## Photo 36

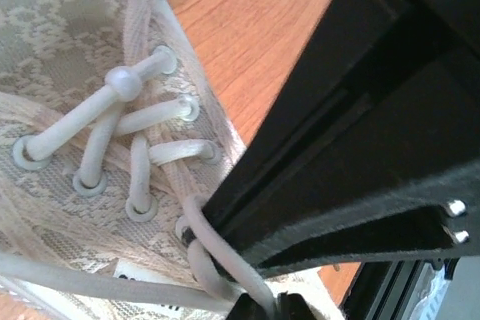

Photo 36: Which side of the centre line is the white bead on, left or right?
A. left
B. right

A

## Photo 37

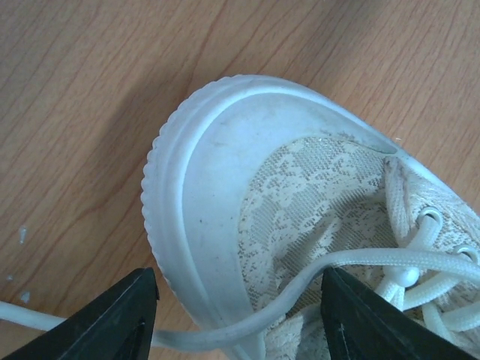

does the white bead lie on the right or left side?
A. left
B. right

B

